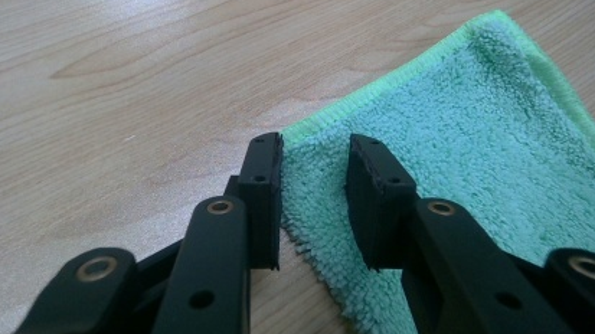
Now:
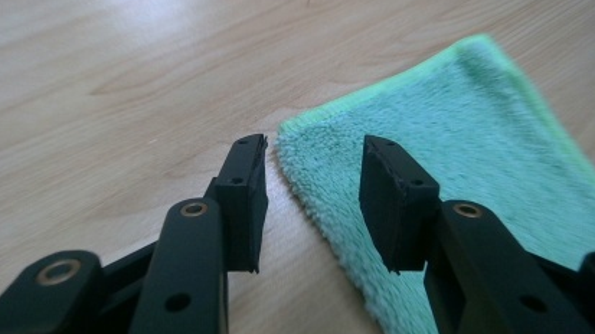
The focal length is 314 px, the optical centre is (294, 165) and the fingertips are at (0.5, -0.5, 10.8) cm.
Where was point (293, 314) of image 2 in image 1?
out of view
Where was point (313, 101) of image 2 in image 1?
[326, 92]
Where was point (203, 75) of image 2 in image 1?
[194, 57]
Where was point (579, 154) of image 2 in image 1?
out of view
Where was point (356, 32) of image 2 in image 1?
[374, 11]
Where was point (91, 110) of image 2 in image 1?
[52, 97]
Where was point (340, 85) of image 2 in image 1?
[357, 73]
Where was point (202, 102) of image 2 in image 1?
[192, 91]
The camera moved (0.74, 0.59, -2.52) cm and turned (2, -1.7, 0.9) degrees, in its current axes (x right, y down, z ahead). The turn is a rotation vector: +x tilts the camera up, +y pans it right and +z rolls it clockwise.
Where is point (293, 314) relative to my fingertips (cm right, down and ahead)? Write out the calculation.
Match in image 1: out of view, so can't triangulate
Depth by eye: about 11.7 cm
Right of the camera = (x - centre x) * depth / focal length = (293 - 294) * 11.7 / 314 = 0.0 cm
Down from the camera = (y - centre y) * depth / focal length = (314 - 165) * 11.7 / 314 = 5.6 cm
Offset = (right, down, depth) - fingertips = (0.0, 5.6, 11.7) - (0.5, -0.5, 10.8) = (-0.5, 6.1, 0.9) cm
Would the fingertips close on that exact spot? no
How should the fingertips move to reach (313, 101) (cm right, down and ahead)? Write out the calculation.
Match in image 1: (326, 92)
Lens distortion: small
Corrected for the turn = (326, 92) rotated by (-2, 1.7, -0.9) degrees = (334, 103)
Parallax in x = 334 - 313 = 21 px
Pixels from centre = 334 - 294 = 40 px
Depth = (focal length * move right - pixels from centre * move ahead) / parallax = (314 * 0.74 - 40 * (-2.52)) / 21 = (232.36 - (-100.8)) / 21 = 333.16 / 21 = 15.9 cm
Right of the camera = (x - centre x) * depth / focal length = (313 - 294) * 15.9 / 314 = 1.0 cm
Down from the camera = (y - centre y) * depth / focal length = (101 - 165) * 15.9 / 314 = -3.2 cm
Offset = (right, down, depth) - fingertips = (1.0, -3.2, 15.9) - (0.5, -0.5, 10.8) = (0.5, -2.7, 5.1) cm
Would the fingertips close on that exact spot? no
